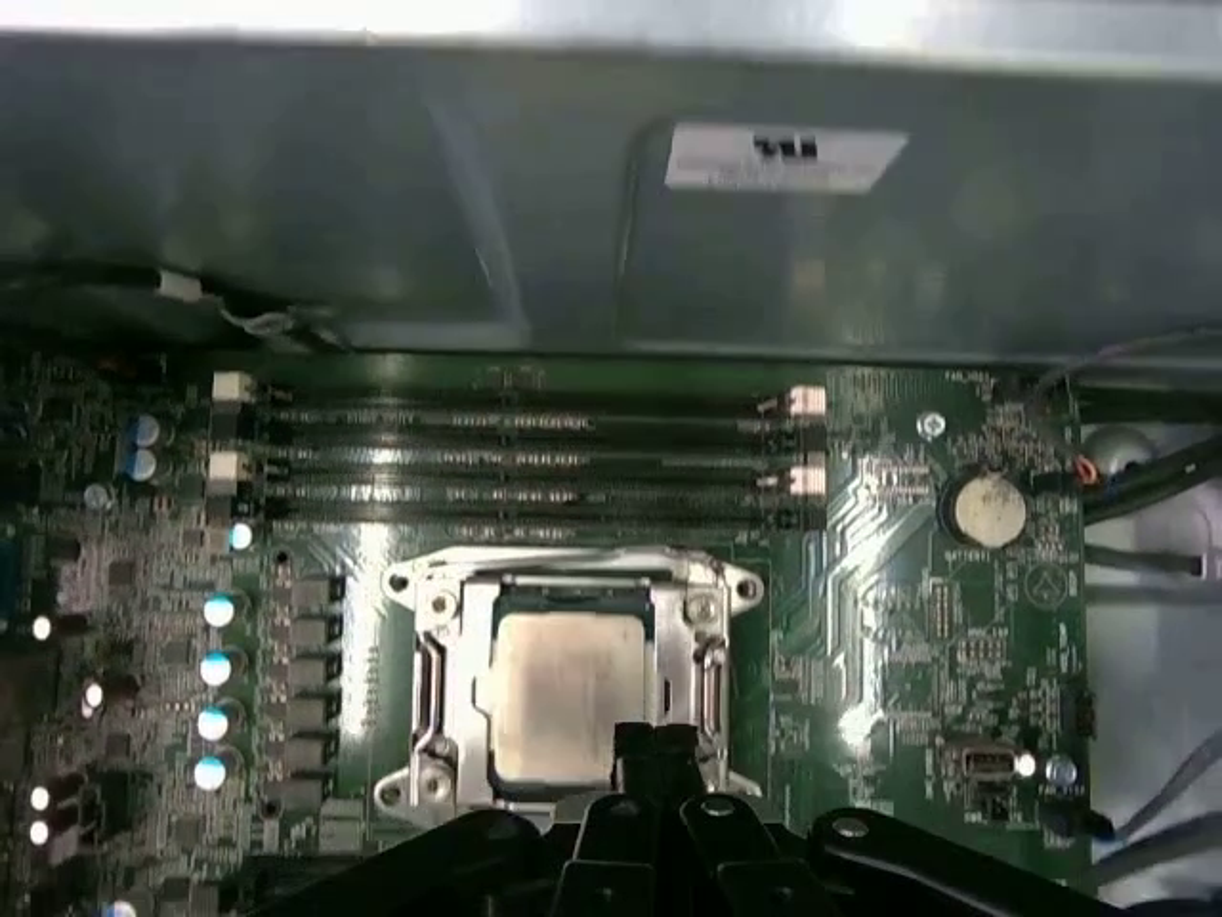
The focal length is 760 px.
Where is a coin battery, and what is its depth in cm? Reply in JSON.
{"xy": [988, 507], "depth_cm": 20.5}
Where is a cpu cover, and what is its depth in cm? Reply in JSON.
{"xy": [573, 570], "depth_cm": 20.2}
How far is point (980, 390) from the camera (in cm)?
21.3
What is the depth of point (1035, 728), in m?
0.207
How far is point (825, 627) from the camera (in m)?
0.206
